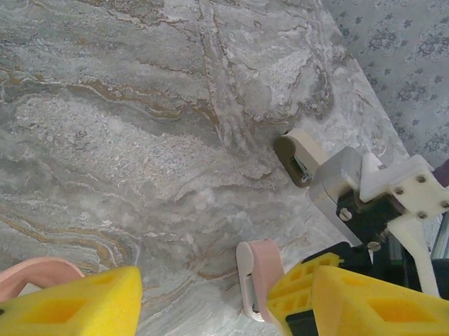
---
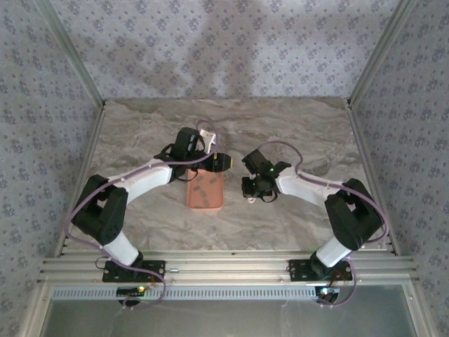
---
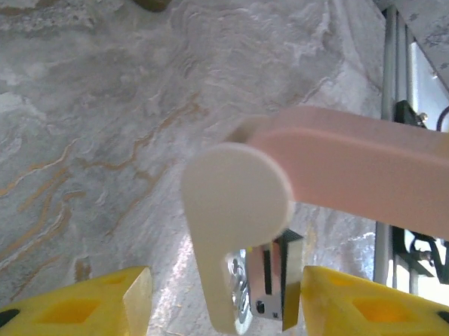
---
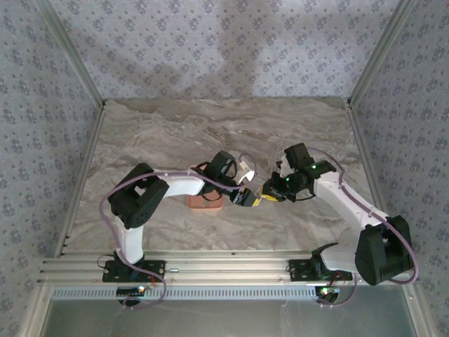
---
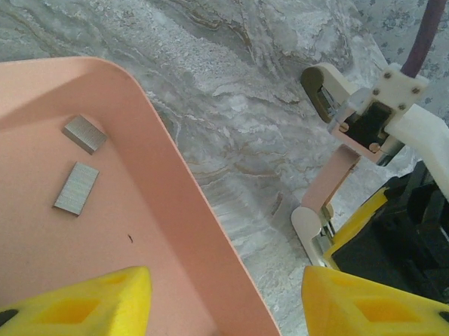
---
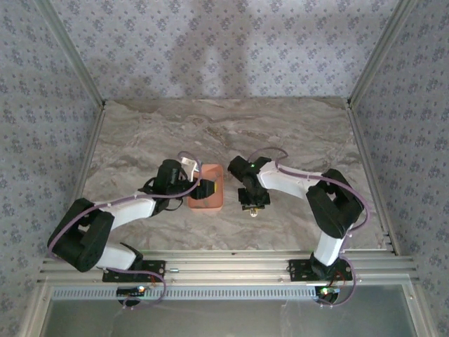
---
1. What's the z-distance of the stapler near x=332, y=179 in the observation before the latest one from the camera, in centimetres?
21.5 cm
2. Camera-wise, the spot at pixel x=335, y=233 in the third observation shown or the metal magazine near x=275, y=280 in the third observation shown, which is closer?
the metal magazine near x=275, y=280 in the third observation shown
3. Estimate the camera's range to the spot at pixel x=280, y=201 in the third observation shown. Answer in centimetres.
6.1 cm
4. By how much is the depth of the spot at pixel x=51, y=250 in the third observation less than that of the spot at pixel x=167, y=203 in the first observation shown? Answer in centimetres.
13.0 cm
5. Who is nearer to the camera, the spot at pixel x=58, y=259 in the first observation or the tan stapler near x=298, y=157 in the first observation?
the spot at pixel x=58, y=259 in the first observation
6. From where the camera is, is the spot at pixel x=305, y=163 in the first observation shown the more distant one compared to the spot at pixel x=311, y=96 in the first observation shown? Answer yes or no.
no
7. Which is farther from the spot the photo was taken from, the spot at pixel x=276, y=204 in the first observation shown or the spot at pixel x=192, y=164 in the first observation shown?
the spot at pixel x=276, y=204 in the first observation shown
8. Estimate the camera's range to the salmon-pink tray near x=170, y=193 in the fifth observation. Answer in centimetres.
15.9 cm
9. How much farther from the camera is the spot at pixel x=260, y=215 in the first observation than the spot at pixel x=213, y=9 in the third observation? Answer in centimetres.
9.3 cm
